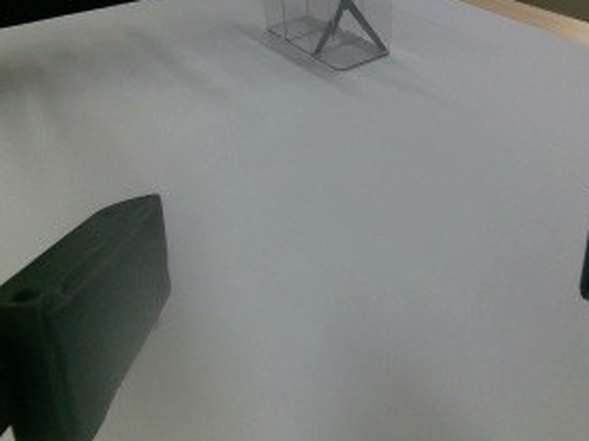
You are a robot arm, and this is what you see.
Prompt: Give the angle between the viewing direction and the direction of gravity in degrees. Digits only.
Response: 47

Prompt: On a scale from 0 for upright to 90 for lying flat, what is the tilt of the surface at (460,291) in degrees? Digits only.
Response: 90

